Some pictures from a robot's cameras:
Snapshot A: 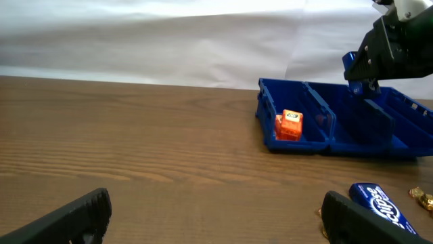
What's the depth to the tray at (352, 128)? Roughly 44.7 centimeters
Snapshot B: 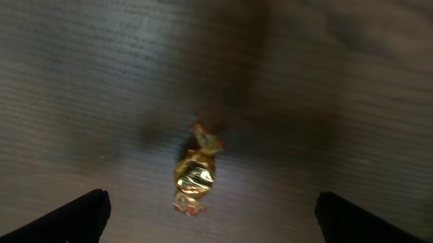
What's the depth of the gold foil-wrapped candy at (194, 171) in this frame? Roughly 11.1 centimeters
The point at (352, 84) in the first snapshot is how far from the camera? Roughly 37.8 centimeters
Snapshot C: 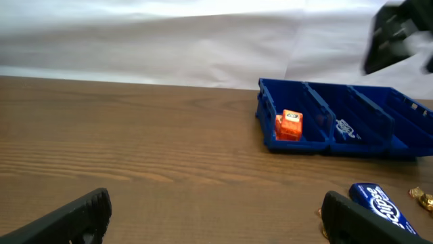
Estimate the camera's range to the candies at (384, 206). Roughly 27.6 centimeters
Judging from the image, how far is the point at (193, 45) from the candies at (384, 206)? Roughly 49.7 centimeters
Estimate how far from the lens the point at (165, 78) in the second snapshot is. Roughly 10.7 centimeters
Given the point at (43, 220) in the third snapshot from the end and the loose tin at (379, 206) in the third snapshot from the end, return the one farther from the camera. The loose tin at (379, 206) in the third snapshot from the end
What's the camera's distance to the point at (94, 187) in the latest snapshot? Roughly 30.6 centimeters
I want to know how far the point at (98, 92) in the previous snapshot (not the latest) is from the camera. Roughly 10.9 centimeters
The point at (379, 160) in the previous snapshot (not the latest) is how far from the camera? Roughly 12.2 centimeters
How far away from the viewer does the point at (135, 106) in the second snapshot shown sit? Roughly 11.2 centimeters
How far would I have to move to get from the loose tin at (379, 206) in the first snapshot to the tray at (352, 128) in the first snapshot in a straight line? Roughly 20.9 centimeters
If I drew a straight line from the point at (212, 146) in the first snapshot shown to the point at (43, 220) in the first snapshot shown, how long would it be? Roughly 33.7 centimeters
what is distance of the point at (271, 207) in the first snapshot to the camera Roughly 29.9 centimeters
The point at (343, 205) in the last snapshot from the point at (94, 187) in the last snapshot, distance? Roughly 31.8 centimeters
